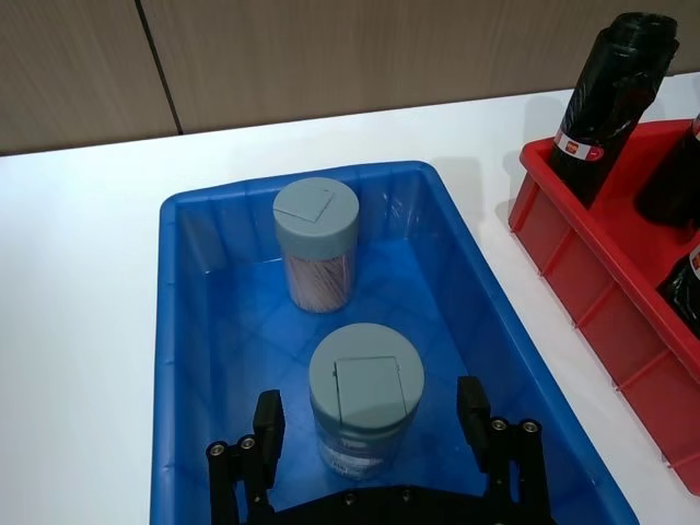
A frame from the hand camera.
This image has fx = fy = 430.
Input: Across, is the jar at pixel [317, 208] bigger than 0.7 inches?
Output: yes
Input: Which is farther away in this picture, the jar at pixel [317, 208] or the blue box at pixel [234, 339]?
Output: Looks like the blue box.
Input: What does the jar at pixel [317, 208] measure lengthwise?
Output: Maybe 3.4 inches.
